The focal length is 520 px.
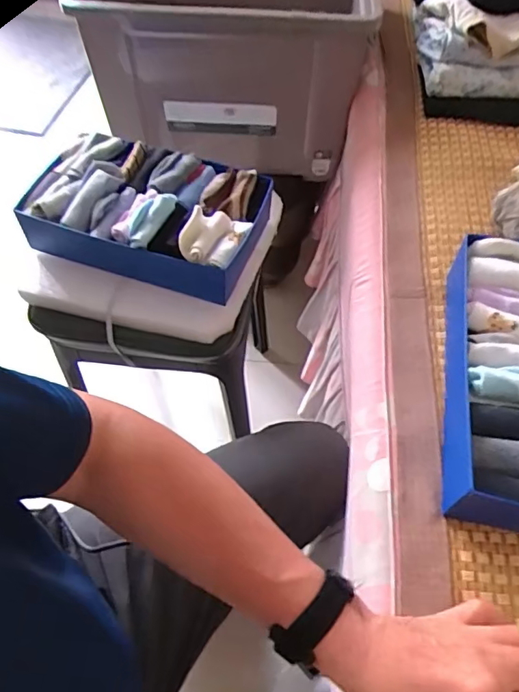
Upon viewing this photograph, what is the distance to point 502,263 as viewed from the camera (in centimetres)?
56.5

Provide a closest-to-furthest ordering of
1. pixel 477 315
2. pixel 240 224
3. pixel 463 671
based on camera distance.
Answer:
1. pixel 463 671
2. pixel 477 315
3. pixel 240 224

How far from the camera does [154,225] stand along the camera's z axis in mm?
652

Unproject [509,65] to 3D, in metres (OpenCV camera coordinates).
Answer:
(0.390, -0.437, 0.809)

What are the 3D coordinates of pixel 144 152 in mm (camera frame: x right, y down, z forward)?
(-163, -274, 737)

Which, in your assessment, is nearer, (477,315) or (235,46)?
(477,315)

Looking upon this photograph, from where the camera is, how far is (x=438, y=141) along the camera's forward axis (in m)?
0.796

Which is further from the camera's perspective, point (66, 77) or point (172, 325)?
point (66, 77)

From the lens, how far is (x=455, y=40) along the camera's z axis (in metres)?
0.800

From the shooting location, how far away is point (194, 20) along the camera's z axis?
0.749 meters

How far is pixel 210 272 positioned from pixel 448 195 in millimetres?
361

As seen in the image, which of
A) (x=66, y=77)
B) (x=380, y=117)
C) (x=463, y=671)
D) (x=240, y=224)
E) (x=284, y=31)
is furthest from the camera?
(x=66, y=77)

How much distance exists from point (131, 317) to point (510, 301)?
0.466 meters

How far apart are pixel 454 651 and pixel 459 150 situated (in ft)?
2.267

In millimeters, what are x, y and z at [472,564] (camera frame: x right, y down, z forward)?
(185, 189, 446)

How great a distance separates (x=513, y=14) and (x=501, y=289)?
1.798 feet

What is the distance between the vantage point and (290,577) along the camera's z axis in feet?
1.196

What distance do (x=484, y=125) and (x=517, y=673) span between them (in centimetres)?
78.0

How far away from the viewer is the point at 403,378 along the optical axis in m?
0.571

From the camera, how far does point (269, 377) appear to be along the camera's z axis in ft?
4.267

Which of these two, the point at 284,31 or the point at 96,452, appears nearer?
the point at 96,452

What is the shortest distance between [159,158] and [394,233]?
346mm

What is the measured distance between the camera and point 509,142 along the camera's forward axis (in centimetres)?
80.8
